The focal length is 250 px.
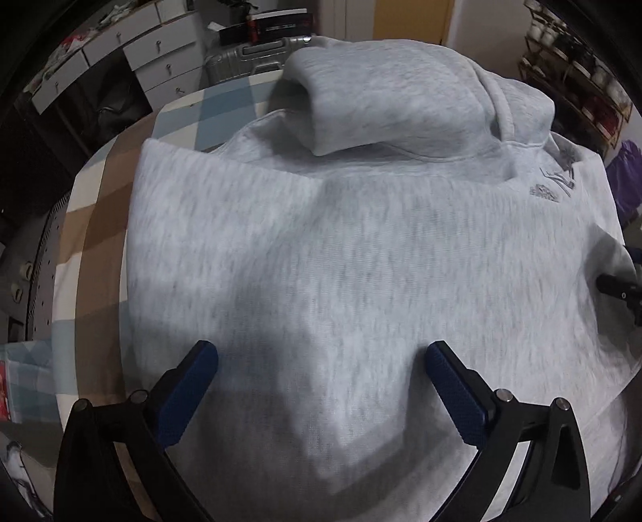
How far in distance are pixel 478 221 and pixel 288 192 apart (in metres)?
0.111

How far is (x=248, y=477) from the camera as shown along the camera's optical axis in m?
0.078

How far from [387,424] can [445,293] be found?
0.070 meters

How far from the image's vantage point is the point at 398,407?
9.5 cm

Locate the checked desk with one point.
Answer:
(100, 225)

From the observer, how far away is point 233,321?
108mm

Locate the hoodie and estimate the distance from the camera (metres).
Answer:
(341, 249), 0.113 metres

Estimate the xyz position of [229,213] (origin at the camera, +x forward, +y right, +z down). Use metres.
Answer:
(0.122, -0.048, -0.031)

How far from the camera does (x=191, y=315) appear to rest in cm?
10.8

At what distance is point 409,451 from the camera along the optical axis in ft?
0.276

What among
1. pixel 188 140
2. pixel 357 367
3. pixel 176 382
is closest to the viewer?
pixel 176 382

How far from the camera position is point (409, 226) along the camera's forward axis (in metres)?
0.118

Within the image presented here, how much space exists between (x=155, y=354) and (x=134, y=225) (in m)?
0.070

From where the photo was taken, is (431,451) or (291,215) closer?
(431,451)

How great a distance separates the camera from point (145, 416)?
0.164 ft

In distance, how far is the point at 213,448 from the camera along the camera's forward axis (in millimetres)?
86

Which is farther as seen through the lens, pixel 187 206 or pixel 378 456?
pixel 187 206

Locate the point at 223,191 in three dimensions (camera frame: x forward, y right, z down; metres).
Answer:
(0.123, -0.053, -0.044)

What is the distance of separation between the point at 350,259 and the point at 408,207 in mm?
43
